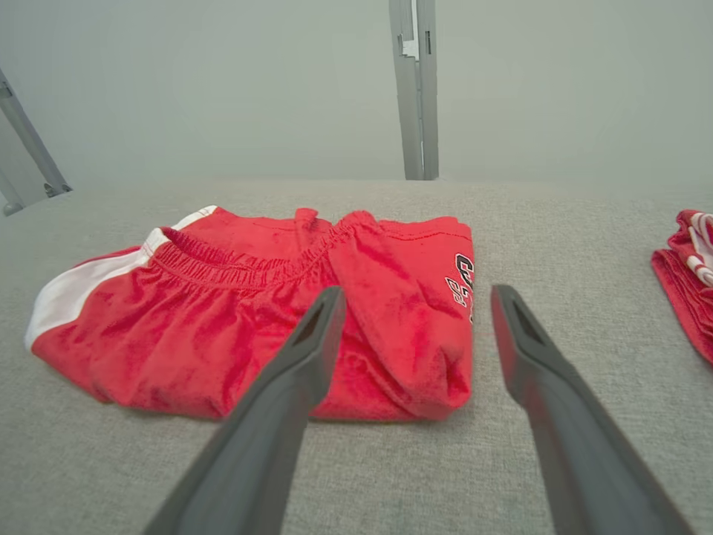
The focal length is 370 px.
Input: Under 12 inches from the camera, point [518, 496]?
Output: yes
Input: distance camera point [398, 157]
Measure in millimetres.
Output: 750 millimetres.
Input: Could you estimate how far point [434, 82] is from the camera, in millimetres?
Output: Roughly 656 millimetres.
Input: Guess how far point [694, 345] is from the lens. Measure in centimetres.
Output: 18.5 centimetres.
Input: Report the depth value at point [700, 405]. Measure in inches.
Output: 6.4 inches, roughly.
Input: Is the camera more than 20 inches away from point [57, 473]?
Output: no
